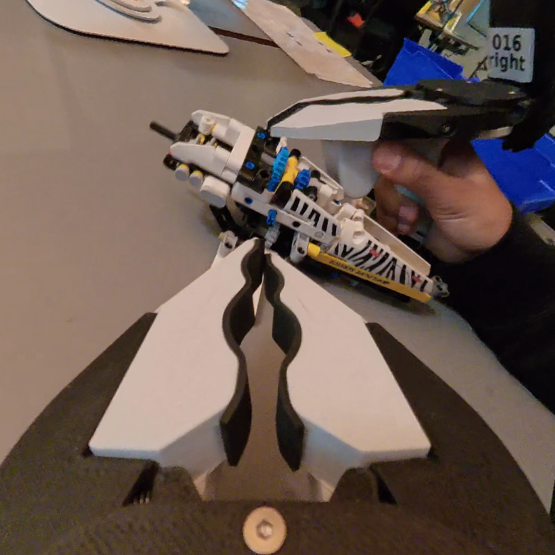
The image puts the cardboard sheet at (296, 39) at a depth of 67.1 centimetres.
The actual distance between the cardboard sheet at (296, 39) and the white brick-built model at (287, 201) is close to 60.9 centimetres.
Relative to the camera, the white brick-built model at (287, 201) sits at a depth of 20.5 centimetres.
Comparing the surface at (321, 167) with the surface at (59, 231), the object at greater depth is the surface at (321, 167).
